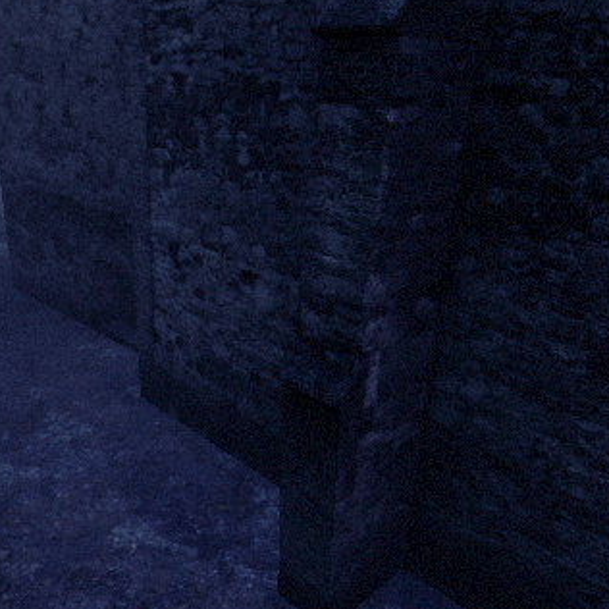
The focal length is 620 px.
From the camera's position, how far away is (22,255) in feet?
41.3

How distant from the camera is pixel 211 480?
722 centimetres

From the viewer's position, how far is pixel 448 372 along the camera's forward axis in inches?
205

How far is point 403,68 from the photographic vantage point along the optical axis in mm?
3915

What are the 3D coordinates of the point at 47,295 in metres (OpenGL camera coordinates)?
(-5.18, 0.16, -12.27)

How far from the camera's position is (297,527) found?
521 centimetres

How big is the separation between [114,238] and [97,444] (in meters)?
3.66

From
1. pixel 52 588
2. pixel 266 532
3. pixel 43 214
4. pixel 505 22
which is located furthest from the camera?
pixel 43 214

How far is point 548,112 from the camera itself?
166 inches

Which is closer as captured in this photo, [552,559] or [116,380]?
[552,559]

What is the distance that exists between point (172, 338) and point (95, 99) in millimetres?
4084

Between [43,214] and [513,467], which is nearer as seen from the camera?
[513,467]

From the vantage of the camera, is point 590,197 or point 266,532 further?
point 266,532

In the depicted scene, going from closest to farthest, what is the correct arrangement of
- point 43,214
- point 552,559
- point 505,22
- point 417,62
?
point 417,62
point 505,22
point 552,559
point 43,214

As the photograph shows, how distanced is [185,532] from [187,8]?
216 inches

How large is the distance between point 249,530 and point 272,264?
2.81 m

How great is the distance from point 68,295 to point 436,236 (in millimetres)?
8814

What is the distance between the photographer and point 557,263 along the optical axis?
4379 millimetres

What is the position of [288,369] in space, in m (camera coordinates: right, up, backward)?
(-0.13, -0.51, -4.82)

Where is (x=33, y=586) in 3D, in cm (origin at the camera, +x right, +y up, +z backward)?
(-249, -260, -557)

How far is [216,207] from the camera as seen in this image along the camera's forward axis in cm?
688

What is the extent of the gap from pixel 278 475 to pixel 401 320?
125 inches

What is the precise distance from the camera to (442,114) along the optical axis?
437 cm
